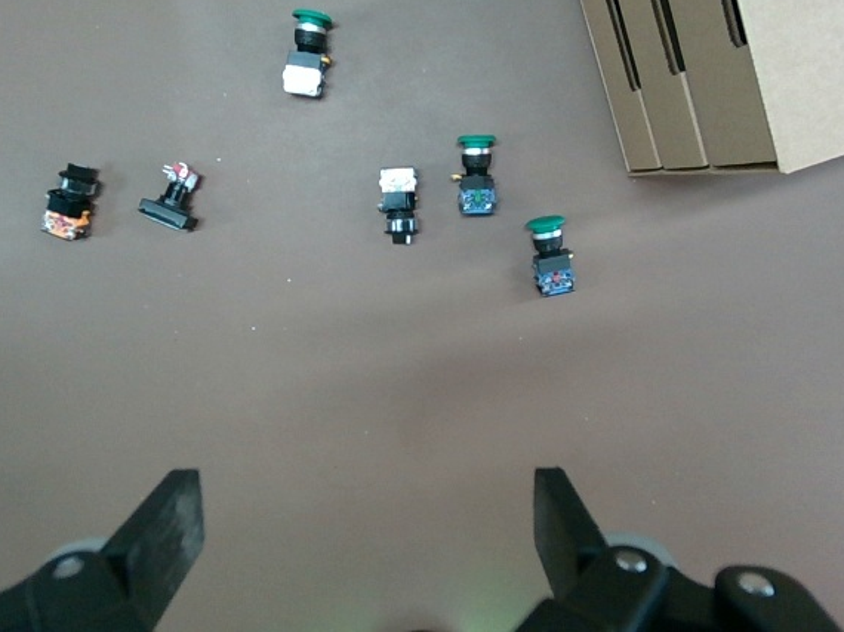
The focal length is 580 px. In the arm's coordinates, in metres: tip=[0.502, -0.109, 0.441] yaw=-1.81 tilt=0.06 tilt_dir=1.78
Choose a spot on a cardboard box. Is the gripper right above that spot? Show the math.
Cardboard box: pixel (730, 28)
Where the gripper would land: (411, 275)
Error right in the image ≈ 0.200 m
Error up in the image ≈ 0.180 m
Image right, in the arm's axes = (cos(yaw), sin(yaw)) = (cos(-1.81), sin(-1.81)) = (-0.237, -0.972)
Image up, in the arm's axes = (-sin(yaw), cos(yaw)) = (0.972, -0.237)
Move = error right × image right + error up × image up = 0.200 × (-0.237, -0.972) + 0.180 × (0.972, -0.237) = (0.128, -0.237) m
Target = tip + move = (0.502, -0.109) + (0.128, -0.237) = (0.630, -0.346) m
Distance to move = √(0.128² + (-0.237)²) = 0.269 m
Lined up (within 0.02 m)? 0.269 ≥ 0.02, so no
